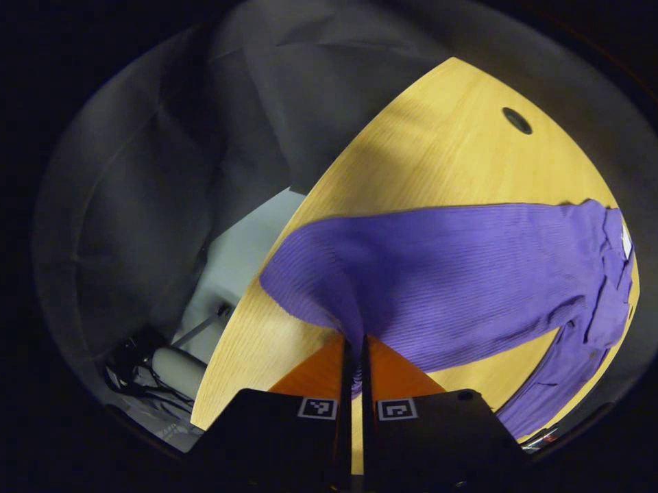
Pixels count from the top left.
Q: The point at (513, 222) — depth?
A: about 15.1 cm
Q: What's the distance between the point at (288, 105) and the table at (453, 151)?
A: about 55.3 cm
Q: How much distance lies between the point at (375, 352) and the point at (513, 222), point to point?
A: about 18.0 cm
